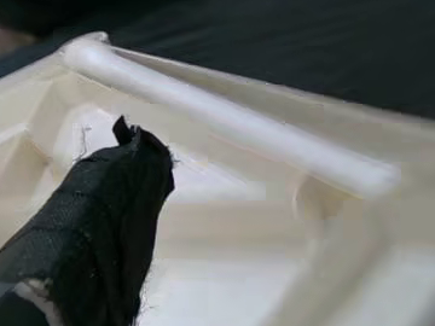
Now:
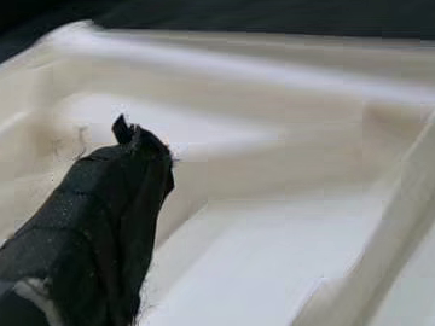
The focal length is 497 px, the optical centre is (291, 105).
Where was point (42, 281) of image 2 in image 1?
on the gripper
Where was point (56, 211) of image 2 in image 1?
on the gripper
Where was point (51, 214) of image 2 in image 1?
on the gripper
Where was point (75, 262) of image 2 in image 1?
on the gripper
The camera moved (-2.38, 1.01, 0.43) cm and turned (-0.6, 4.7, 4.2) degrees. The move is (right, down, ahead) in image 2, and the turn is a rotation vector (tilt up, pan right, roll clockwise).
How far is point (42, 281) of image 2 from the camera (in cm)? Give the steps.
Same point in image 1: it moves with the camera, so can't triangulate
Depth ~ 5.8 cm
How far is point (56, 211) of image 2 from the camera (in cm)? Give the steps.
Same point in image 1: it moves with the camera, so can't triangulate
Depth ~ 6.9 cm
